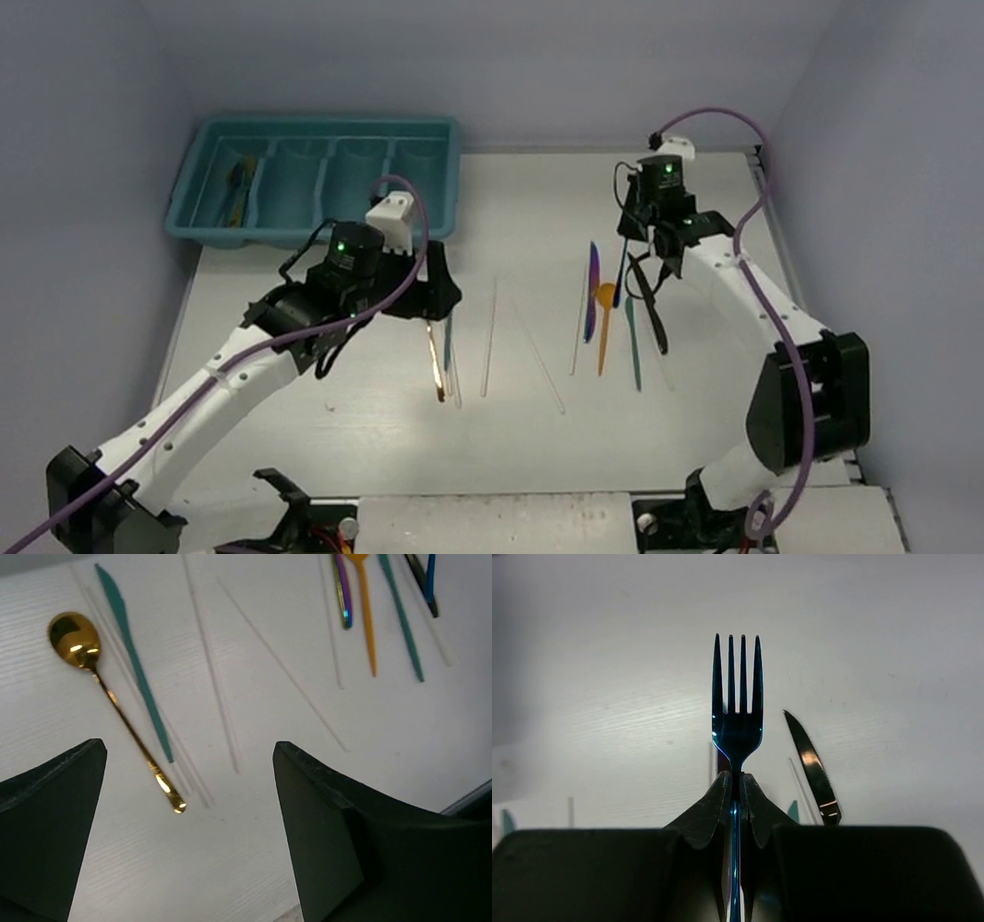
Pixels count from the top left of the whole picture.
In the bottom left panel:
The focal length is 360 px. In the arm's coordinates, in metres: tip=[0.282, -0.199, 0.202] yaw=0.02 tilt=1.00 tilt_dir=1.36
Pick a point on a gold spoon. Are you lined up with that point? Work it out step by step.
Gold spoon: pixel (76, 641)
Where the gripper would land if it went straight down: (127, 739)
Offset right in the image ≈ -0.045 m
Offset up in the image ≈ 0.084 m
Image right, in the arm's axes = (cos(yaw), sin(yaw)) = (cos(0.02), sin(0.02)) = (1.000, 0.020)
Image up, in the arm's axes = (-sin(yaw), cos(yaw)) = (-0.020, 1.000)
Move = offset right × image right + offset up × image up = -0.045 × (1.000, 0.020) + 0.084 × (-0.020, 1.000) = (-0.047, 0.083) m
Target = tip + move = (0.282, -0.199) + (-0.047, 0.083) = (0.235, -0.116) m
Length of the move = √((-0.047)² + 0.083²) = 0.095 m
Lined up (within 0.02 m)? 0.095 ≥ 0.02, so no
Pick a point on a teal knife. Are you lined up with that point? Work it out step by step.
Teal knife: pixel (132, 654)
Where the gripper would land if it went straight down: (127, 739)
Offset right in the image ≈ 0.003 m
Offset up in the image ≈ 0.076 m
Image right, in the arm's axes = (cos(yaw), sin(yaw)) = (cos(0.02), sin(0.02)) = (1.000, 0.020)
Image up, in the arm's axes = (-sin(yaw), cos(yaw)) = (-0.020, 1.000)
Move = offset right × image right + offset up × image up = 0.003 × (1.000, 0.020) + 0.076 × (-0.020, 1.000) = (0.001, 0.076) m
Target = tip + move = (0.282, -0.199) + (0.001, 0.076) = (0.283, -0.123) m
Length of the move = √(0.001² + 0.076²) = 0.076 m
Lined up (within 0.02 m)? 0.076 ≥ 0.02, so no
